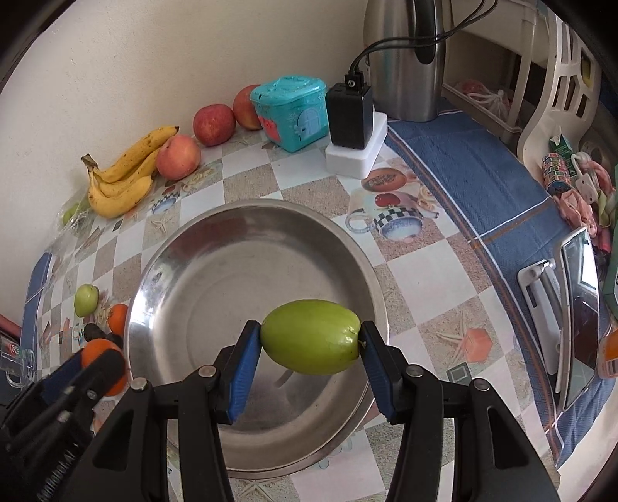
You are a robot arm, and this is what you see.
[request] In this image, is the green mango seen at (312, 337) narrower than 0.08 m?
[reply] Yes
[request] Camera-wise, the steel bowl or the green mango seen at (312, 337), which is closer?
[reply] Comparing the steel bowl with the green mango seen at (312, 337), the nearer to the camera is the green mango.
